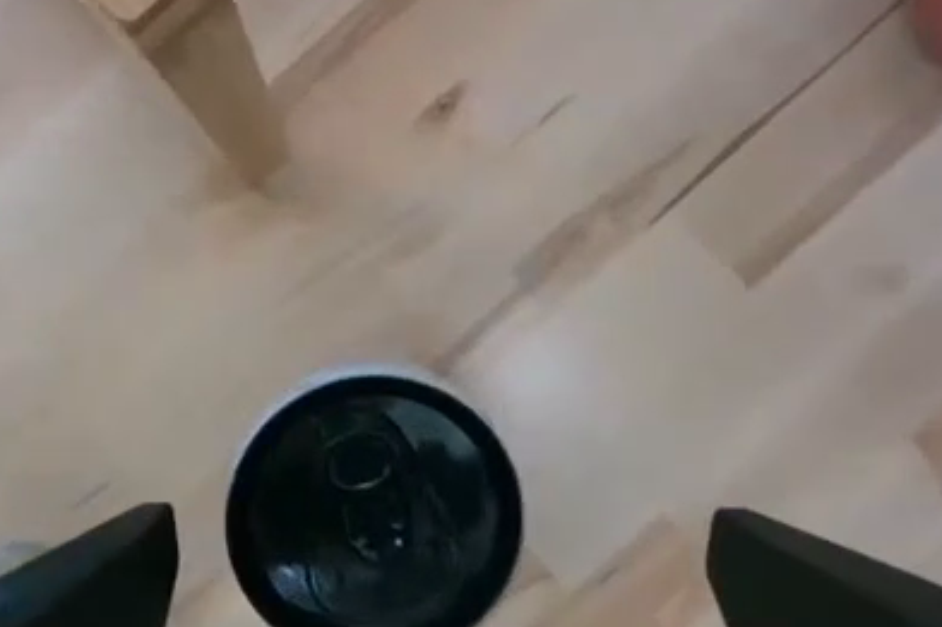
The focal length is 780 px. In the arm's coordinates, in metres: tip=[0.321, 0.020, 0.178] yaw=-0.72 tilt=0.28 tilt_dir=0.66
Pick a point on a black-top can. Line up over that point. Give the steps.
Black-top can: pixel (373, 517)
Going straight down, the gripper lands at: (421, 495)
Gap right in the image ≈ -0.009 m
Gap up in the image ≈ -0.004 m
Image right, in the arm's axes = (cos(yaw), sin(yaw)) = (cos(-0.72), sin(-0.72)) = (0.752, -0.659)
Image up, in the arm's axes = (-sin(yaw), cos(yaw)) = (0.659, 0.752)
Move = gap right * image right + gap up * image up = -0.009 * (0.752, -0.659) + (-0.004) * (0.659, 0.752) = (-0.009, 0.003) m
Target = tip + move = (0.321, 0.020) + (-0.009, 0.003) = (0.312, 0.023) m
Distance to move = sqrt((-0.009)^2 + 0.003^2) = 0.009 m
Lined up before the move (within 0.02 m)? 0.009 < 0.02, so yes
